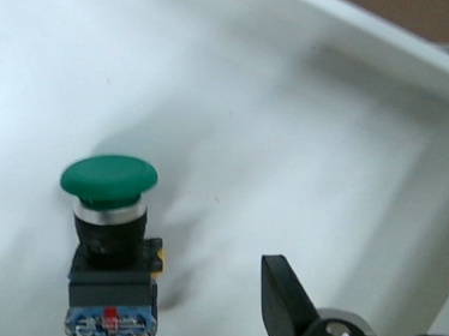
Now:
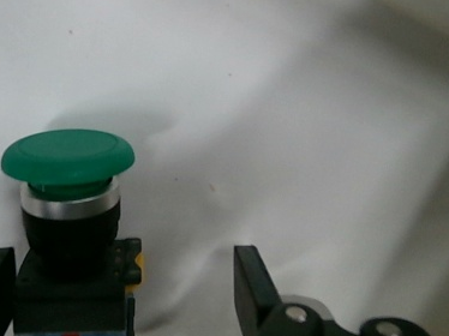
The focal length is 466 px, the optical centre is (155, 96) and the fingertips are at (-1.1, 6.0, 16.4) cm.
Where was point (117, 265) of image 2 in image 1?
[144, 258]
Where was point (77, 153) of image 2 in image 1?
[116, 174]
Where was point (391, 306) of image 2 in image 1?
[368, 281]
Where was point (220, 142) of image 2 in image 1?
[227, 160]
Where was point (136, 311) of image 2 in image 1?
[158, 292]
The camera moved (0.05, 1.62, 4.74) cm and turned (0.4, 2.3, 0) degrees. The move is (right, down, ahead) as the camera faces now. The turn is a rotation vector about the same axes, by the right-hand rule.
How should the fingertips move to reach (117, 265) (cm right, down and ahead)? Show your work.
Same point in image 1: (144, 258)
Lens distortion: small
Without the rotation = (144, 258) rotated by (-0.4, -2.3, 0) degrees = (125, 262)
Shift in x = 125 - 117 = 8 px, too small to triangulate
Depth by eye ~ 14.8 cm
Right of the camera = (x - centre x) * depth / focal length = (117 - 155) * 14.8 / 466 = -1.2 cm
Down from the camera = (y - centre y) * depth / focal length = (265 - 96) * 14.8 / 466 = 5.4 cm
From the fingertips = (right, down, depth) - fingertips = (-1.2, 5.4, 14.8) - (-1.1, 6.0, 16.4) = (-0.1, -0.6, -1.6) cm
Is that point where the fingertips would close? yes
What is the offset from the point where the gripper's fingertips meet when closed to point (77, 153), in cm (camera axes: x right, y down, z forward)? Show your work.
Same point in image 1: (116, 174)
Lens distortion: small
Without the rotation = (116, 174) rotated by (-0.4, -2.3, 0) degrees = (97, 178)
Shift in y = 178 - 153 = 25 px
Pixels from centre = 178 - 96 = 82 px
Depth = (focal length * move down - pixels from centre * move ahead) / shift = (466 * 1.62 - 82 * 4.74) / 25 = (754.92 - 388.68) / 25 = 366.24 / 25 = 14.6 cm
Right of the camera = (x - centre x) * depth / focal length = (77 - 155) * 14.6 / 466 = -2.4 cm
Down from the camera = (y - centre y) * depth / focal length = (153 - 96) * 14.6 / 466 = 1.8 cm
From the fingertips = (right, down, depth) - fingertips = (-2.4, 1.8, 14.6) - (-1.1, 6.0, 16.4) = (-1.3, -4.2, -1.8) cm
Is that point where the fingertips would close? no
